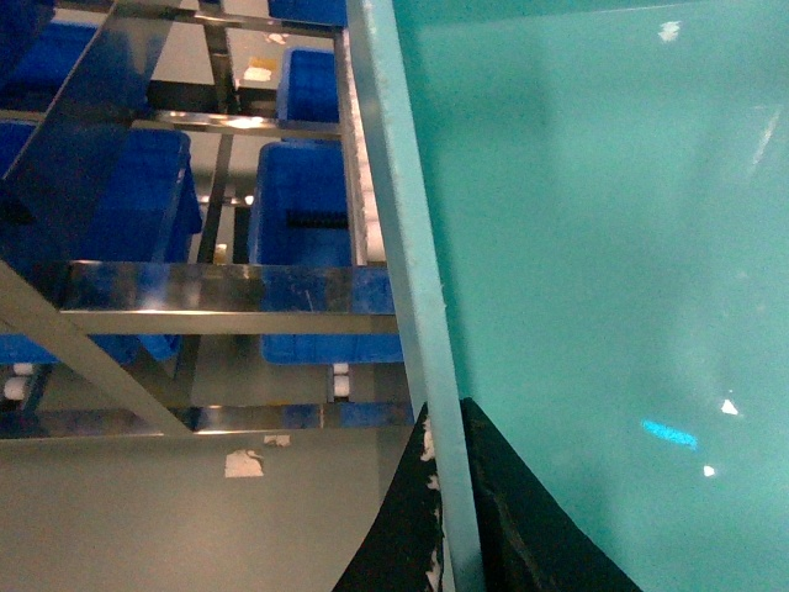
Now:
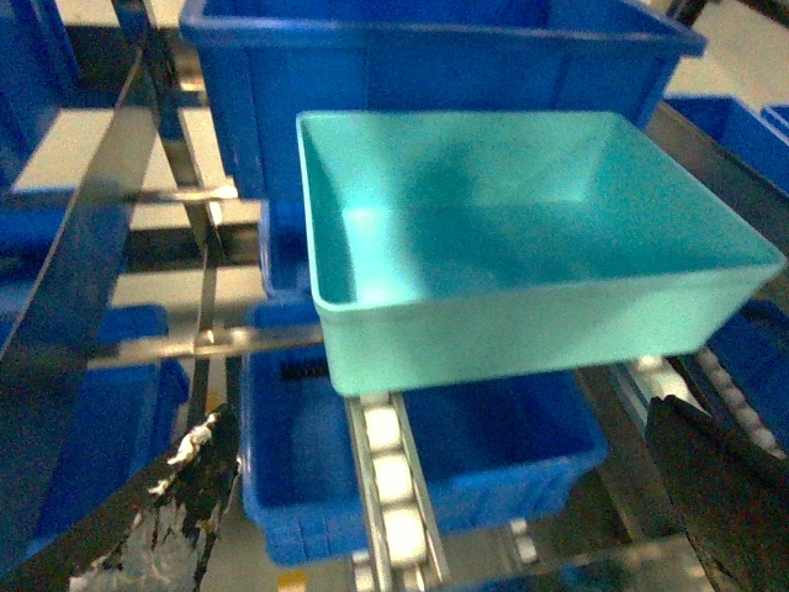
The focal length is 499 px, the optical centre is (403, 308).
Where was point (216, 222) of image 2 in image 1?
[237, 84]
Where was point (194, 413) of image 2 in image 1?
[206, 242]
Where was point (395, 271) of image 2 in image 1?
hidden
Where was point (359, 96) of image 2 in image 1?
out of view
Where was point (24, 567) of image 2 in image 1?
on the gripper
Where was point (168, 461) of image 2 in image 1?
on the gripper
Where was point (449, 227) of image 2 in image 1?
hidden
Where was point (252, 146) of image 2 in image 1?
out of view
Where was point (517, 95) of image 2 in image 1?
out of view
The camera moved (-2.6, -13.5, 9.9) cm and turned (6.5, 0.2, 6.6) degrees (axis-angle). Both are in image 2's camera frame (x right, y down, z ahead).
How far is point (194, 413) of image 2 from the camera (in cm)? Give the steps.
In image 1: (206, 242)
Lens distortion: small
Without the rotation = (206, 242) rotated by (-6.5, -0.2, -6.6) degrees = (202, 322)
Shift in y = 322 - 413 = -91 px
Pixels from centre = 322 - 308 = 14 px
Depth = (focal length × move down - pixels from centre × move ahead) / shift = (499 × (-13.5) - 14 × 9.9) / (-91) = (-6736.5 - 138.6) / (-91) = -6875.1 / (-91) = 75.6 cm
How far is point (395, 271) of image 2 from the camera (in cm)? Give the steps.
In image 1: hidden, so can't triangulate
Depth ≈ 44.4 cm
